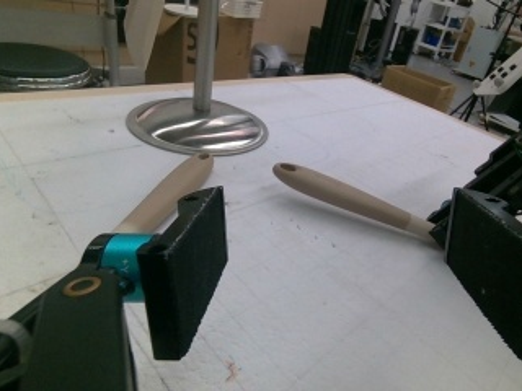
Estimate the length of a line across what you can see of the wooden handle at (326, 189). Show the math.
Actual size ≈ 13.5 cm
Opposite edges: (273, 168), (427, 229)
Size in the image = √((427 − 273)² + (229 − 168)²) = 166 px
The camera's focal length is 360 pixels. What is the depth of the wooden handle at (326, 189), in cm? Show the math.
Depth = focal length × actual size / size in the image = 360 × 13.5 / 166 = 29.3 cm
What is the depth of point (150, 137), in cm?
33.9
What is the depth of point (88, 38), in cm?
168.8
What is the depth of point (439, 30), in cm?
413.9
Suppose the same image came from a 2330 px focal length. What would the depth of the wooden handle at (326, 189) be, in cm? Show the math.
Depth = focal length × actual size / size in the image = 2330 × 13.5 / 166 = 189.5 cm
